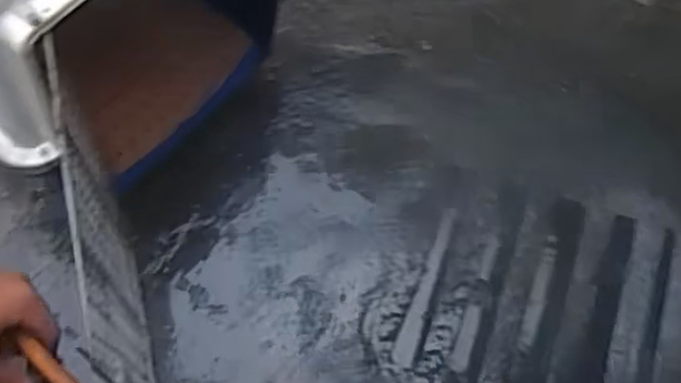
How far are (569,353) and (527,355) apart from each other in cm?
6.9

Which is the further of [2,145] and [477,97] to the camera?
[477,97]

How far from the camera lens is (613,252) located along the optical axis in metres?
1.379

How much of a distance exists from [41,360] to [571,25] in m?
1.306

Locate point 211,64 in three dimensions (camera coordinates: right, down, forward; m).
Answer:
(-0.250, -0.245, 1.426)

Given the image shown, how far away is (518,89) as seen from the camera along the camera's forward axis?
1.500m

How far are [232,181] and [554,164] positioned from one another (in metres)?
0.606

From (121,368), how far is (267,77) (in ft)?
2.276

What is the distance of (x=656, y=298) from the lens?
4.457ft

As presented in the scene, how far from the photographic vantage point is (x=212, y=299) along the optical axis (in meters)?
1.329

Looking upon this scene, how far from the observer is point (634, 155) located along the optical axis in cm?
144.9

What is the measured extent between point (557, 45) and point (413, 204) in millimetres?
454

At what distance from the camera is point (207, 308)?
1.324m

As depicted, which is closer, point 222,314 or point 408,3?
point 222,314

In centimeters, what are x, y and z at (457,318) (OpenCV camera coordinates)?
(20.1, 21.7, 134.9)

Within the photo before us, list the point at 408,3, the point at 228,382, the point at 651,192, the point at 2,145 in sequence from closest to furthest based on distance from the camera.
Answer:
the point at 2,145, the point at 228,382, the point at 651,192, the point at 408,3

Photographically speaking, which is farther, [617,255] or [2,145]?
[617,255]

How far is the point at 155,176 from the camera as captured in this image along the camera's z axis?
1.371 metres

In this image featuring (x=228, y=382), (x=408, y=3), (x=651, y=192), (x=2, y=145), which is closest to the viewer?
(x=2, y=145)

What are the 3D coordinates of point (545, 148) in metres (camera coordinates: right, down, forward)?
(0.387, -0.084, 1.456)

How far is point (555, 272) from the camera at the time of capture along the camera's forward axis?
1.388m

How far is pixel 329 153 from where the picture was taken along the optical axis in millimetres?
1439

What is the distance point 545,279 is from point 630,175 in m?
0.257
